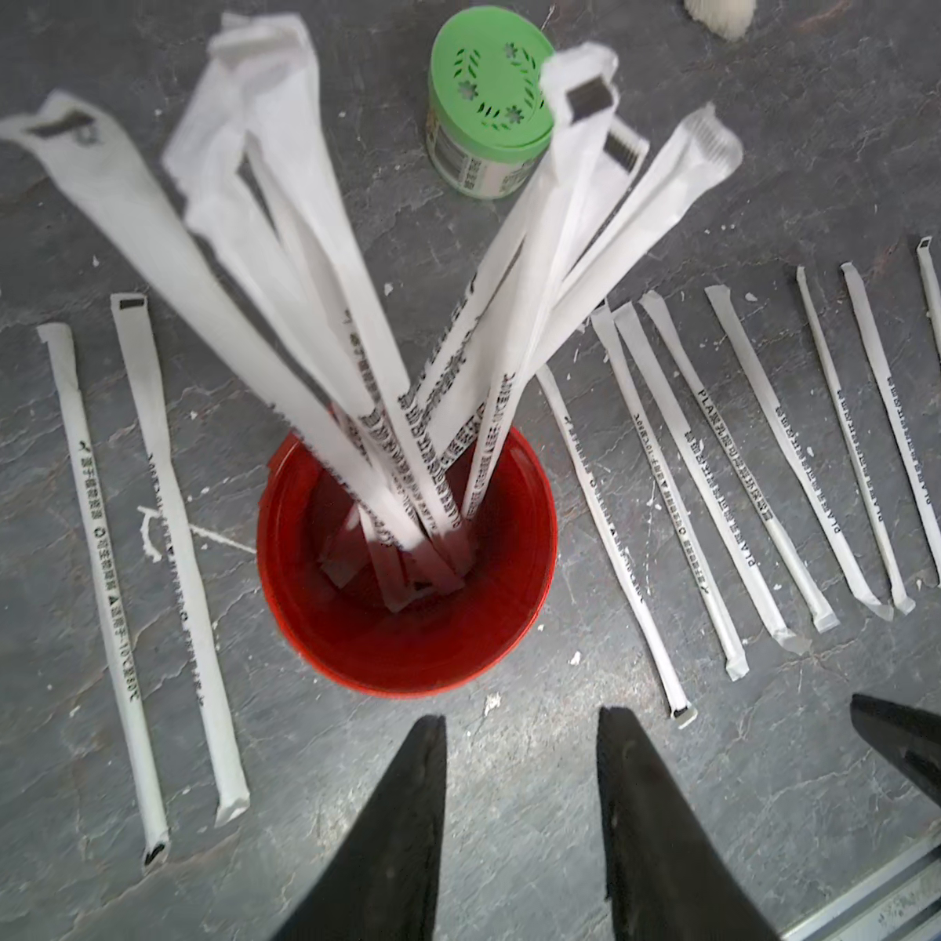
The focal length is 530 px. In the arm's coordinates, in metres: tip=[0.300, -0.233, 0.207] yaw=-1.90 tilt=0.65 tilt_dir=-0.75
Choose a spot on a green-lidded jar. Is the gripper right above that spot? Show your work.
Green-lidded jar: at (488, 91)
Going straight down, the gripper lands at: (425, 605)
Offset right in the picture ≈ 0.023 m
Offset up in the picture ≈ 0.230 m
Picture right, in the arm's axes = (cos(yaw), sin(yaw)) = (cos(-1.90), sin(-1.90)) = (-0.323, -0.946)
Picture up, in the arm's axes = (-sin(yaw), cos(yaw)) = (0.946, -0.323)
Move = offset right * picture right + offset up * picture up = 0.023 * (-0.323, -0.946) + 0.230 * (0.946, -0.323) = (0.210, -0.096) m
Target = tip + move = (0.300, -0.233) + (0.210, -0.096) = (0.510, -0.329) m
Distance to move = sqrt(0.210^2 + (-0.096)^2) = 0.231 m
Lined up (within 0.02 m)? 0.231 >= 0.02, so no
